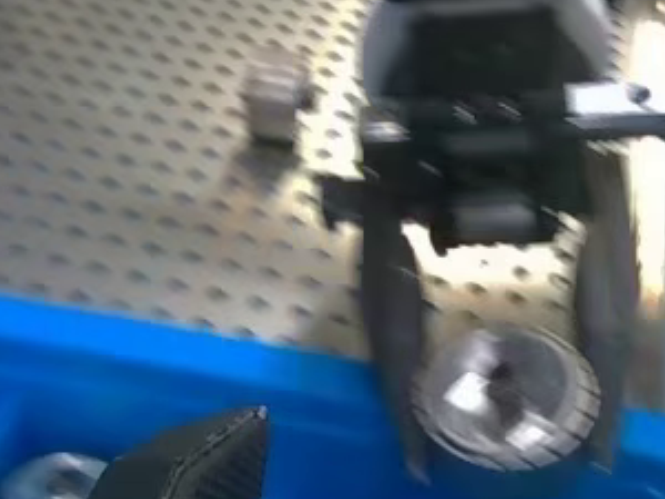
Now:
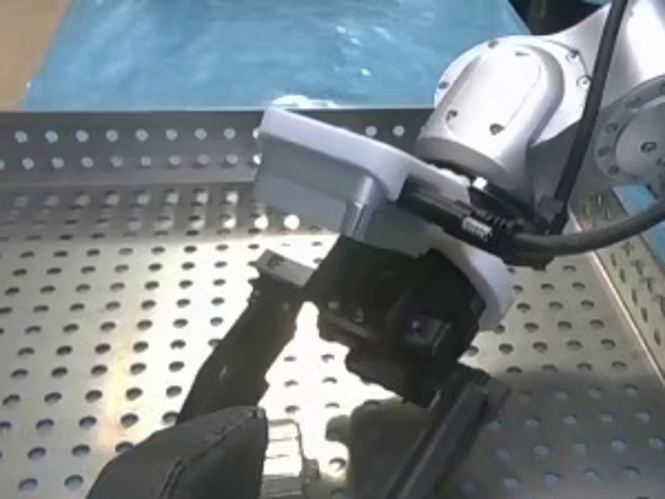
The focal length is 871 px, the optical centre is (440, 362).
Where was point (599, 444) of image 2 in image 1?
hidden
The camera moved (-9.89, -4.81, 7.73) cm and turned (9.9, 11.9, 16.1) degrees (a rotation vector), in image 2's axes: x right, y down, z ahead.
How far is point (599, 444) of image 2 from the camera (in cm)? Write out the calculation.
Match in image 1: hidden, so can't triangulate
Depth ≈ 30.6 cm
